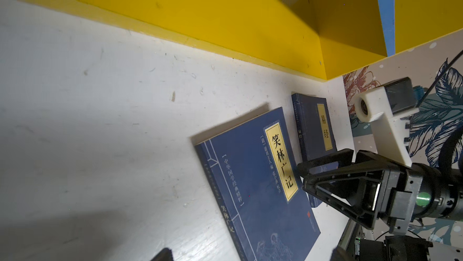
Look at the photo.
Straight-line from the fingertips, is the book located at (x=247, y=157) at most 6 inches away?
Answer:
Yes.
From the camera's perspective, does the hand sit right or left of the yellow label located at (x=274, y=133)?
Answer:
Left.
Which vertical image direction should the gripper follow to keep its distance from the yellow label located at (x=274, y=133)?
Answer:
Down.
